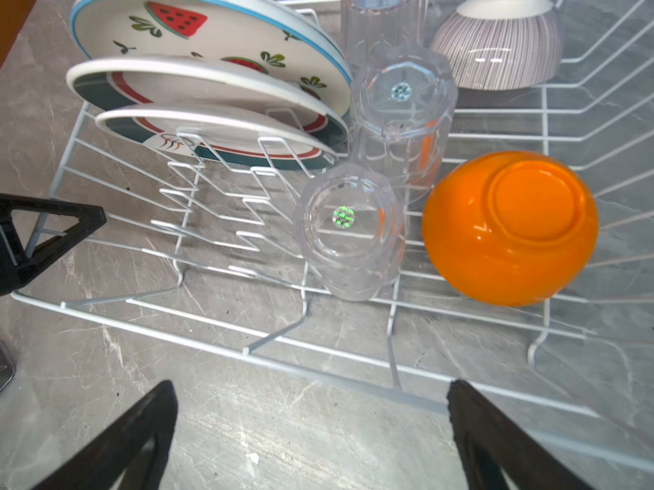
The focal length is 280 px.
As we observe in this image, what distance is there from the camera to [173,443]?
26.5 centimetres

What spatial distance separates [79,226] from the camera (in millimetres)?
224

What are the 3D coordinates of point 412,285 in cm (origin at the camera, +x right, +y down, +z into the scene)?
(7.8, 3.5, 26.1)

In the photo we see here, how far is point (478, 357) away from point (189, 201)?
0.331 meters

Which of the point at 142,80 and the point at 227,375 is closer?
the point at 142,80

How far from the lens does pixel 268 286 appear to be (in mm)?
284

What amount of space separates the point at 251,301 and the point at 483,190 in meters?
0.224

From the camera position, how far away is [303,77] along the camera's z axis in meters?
0.170

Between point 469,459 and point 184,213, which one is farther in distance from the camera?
point 184,213

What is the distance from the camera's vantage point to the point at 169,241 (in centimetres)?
31.6

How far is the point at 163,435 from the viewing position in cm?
8.6

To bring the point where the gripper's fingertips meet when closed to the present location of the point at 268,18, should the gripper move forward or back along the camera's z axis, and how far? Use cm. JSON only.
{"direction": "forward", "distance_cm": 3.6}

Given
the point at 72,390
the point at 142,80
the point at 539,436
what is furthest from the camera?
the point at 72,390

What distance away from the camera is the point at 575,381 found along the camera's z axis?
8.94 inches

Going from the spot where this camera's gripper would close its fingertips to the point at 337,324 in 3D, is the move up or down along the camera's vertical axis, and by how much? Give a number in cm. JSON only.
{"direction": "down", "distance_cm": 2.2}

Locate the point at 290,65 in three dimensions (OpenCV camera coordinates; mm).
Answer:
(-22, -102, 162)

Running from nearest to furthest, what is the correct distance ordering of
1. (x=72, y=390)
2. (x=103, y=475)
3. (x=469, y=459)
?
(x=103, y=475), (x=469, y=459), (x=72, y=390)

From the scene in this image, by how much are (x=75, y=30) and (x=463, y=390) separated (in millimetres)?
254

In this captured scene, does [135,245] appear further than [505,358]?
Yes

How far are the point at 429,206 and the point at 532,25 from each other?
147mm

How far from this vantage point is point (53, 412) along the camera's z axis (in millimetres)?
293

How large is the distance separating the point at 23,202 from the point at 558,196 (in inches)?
13.36

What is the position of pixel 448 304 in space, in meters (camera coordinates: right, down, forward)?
(0.107, 0.049, 0.253)

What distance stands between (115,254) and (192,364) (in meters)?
0.166

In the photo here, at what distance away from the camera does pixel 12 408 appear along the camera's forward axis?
303 mm

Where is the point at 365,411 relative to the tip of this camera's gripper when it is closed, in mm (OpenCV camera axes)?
(39, 87, 150)

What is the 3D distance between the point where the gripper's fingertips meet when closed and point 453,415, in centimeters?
4.9
